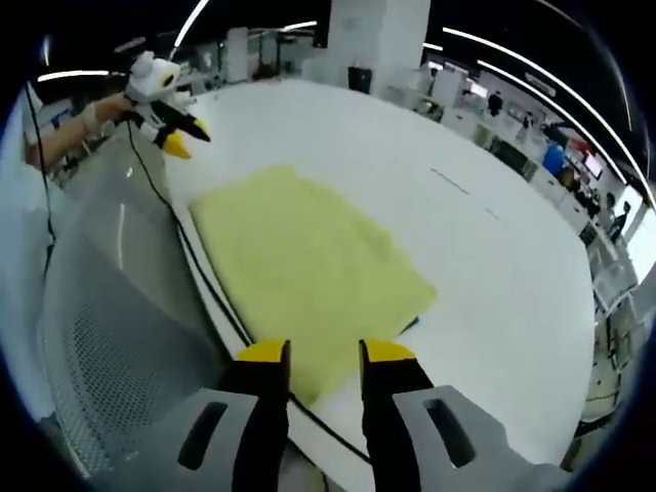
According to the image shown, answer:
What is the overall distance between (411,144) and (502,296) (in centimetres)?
52.8

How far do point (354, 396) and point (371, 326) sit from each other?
0.262ft

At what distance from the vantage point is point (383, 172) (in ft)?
1.446

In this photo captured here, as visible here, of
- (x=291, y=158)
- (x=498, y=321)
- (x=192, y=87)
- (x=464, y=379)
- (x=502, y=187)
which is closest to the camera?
(x=464, y=379)

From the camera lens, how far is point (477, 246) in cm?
32.4

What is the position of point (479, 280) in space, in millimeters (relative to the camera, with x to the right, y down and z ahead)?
(244, 54, 276)

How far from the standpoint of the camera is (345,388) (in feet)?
0.588

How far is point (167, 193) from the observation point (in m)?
0.346

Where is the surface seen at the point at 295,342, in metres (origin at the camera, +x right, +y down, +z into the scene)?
(-0.029, 0.099, 0.206)

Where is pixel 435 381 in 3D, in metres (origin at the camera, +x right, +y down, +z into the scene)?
(0.122, 0.150, 0.183)

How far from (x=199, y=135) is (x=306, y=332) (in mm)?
337

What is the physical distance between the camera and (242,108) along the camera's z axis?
74.8cm

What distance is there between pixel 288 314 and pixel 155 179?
17.60 inches

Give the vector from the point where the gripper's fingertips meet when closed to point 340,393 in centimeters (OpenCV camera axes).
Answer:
(0.5, 8.8, 4.9)

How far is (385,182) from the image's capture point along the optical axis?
1.360 feet

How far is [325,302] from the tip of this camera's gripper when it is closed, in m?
0.113

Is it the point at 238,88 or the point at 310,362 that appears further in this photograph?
the point at 238,88

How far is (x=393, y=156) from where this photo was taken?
0.508 meters

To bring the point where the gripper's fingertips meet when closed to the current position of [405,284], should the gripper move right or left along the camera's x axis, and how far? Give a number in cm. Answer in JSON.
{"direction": "right", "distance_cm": 9.2}

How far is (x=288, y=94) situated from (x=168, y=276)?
1.114 m

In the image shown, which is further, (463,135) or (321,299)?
(463,135)

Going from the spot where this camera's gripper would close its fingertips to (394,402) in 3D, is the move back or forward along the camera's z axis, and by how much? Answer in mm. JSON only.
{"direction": "back", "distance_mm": 73}

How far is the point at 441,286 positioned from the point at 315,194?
24.9cm

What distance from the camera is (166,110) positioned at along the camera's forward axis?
0.225 m

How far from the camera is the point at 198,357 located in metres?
0.180

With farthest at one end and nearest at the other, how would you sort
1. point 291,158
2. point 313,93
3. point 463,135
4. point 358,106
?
point 463,135, point 313,93, point 358,106, point 291,158

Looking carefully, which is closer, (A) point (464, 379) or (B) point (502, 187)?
(A) point (464, 379)
